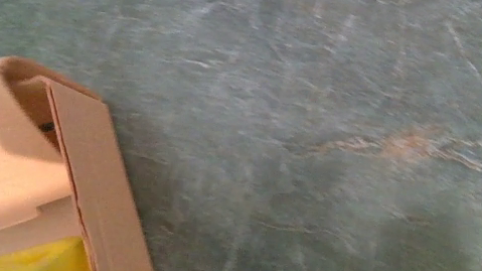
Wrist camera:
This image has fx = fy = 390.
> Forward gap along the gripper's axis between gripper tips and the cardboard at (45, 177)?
The cardboard is 0.6 in ahead.
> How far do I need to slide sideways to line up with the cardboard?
About 2.5 in left, I think.
